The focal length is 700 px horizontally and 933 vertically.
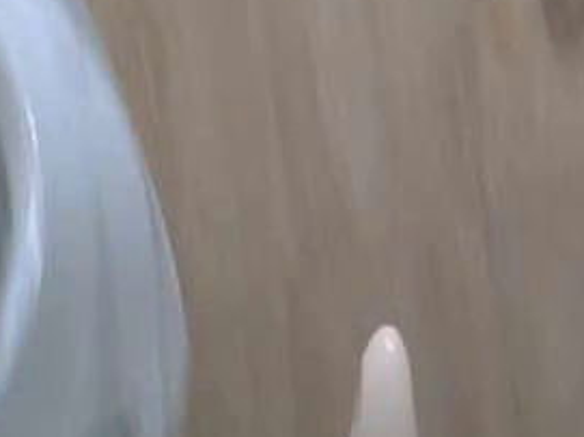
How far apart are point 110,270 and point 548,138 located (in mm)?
407

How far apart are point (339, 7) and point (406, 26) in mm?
62

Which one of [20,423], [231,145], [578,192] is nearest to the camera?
[20,423]

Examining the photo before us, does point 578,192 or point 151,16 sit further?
point 151,16

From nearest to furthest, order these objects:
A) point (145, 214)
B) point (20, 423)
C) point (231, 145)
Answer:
point (20, 423) → point (145, 214) → point (231, 145)

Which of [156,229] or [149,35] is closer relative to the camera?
[156,229]

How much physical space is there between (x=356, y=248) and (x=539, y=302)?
0.168m

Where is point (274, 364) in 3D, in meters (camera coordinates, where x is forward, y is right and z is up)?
(0.664, -0.015, -0.105)

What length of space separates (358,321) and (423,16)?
212 mm

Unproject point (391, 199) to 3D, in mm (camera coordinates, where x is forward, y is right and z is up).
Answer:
(635, 90, 12)

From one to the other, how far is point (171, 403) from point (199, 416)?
309 mm

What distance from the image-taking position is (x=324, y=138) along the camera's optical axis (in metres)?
0.651

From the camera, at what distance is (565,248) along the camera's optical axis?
23.45 inches

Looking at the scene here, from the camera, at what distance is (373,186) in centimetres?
63.9

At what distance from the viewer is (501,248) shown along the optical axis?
610 mm

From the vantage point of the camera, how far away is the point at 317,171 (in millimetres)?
653

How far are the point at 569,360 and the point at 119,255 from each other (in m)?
0.416

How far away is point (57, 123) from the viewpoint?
1.089 ft

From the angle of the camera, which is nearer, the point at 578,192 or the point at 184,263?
the point at 578,192

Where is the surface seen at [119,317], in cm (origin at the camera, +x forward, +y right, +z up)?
(34.8, -8.2, -3.7)

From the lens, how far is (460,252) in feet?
2.032

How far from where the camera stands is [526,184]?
23.78 inches

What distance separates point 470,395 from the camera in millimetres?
617
